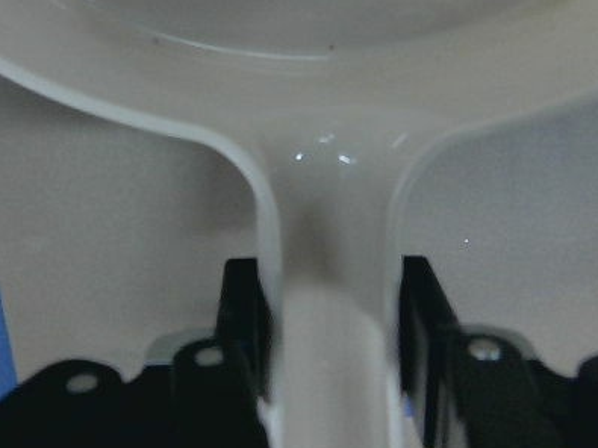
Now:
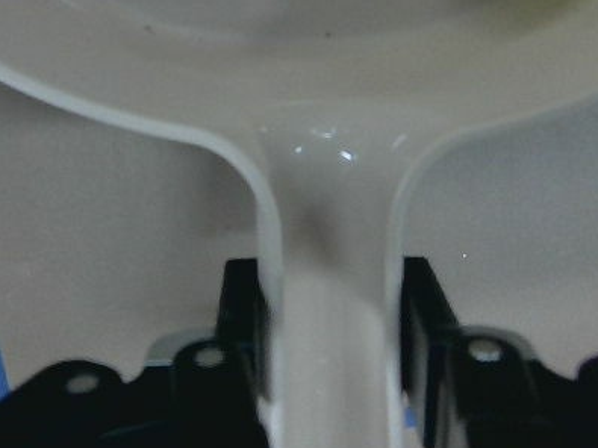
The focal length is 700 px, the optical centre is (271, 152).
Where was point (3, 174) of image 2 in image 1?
[18, 147]
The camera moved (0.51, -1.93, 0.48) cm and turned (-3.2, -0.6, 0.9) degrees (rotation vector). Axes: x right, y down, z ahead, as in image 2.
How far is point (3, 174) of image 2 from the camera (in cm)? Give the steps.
Same point in image 1: (18, 147)
Lens distortion: small
Corrected for the turn = (18, 147) rotated by (3.2, 0.6, -0.9) degrees = (25, 112)
Disparity in y = 112 - 174 = -62 px
Pixels from centre = 112 - 152 = -40 px
Depth = (focal length * move down - pixels from centre * move ahead) / disparity = (700 * (-1.93) - (-40) * 0.48) / (-62) = (-1351 - (-19.2)) / (-62) = -1331.8 / (-62) = 21.5 cm
